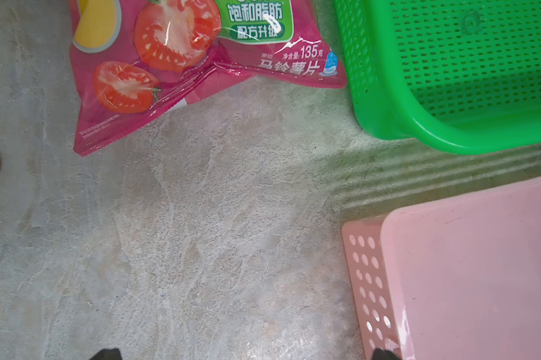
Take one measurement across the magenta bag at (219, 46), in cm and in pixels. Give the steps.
Actual span: about 16.4 cm
Opposite edges: (70, 55), (321, 40)
Span in the image = sqrt((321 - 70)^2 + (55 - 40)^2) = 251 px
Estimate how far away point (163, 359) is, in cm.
23.3
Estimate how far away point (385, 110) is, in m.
0.21
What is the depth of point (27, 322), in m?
0.22
